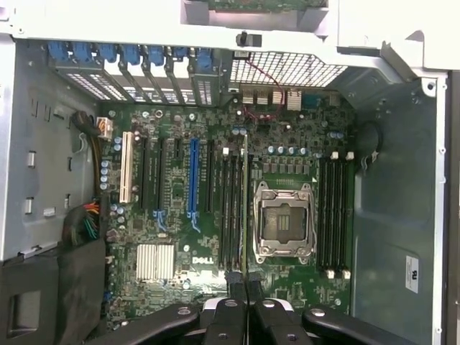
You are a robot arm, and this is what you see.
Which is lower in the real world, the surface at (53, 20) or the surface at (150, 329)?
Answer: the surface at (53, 20)
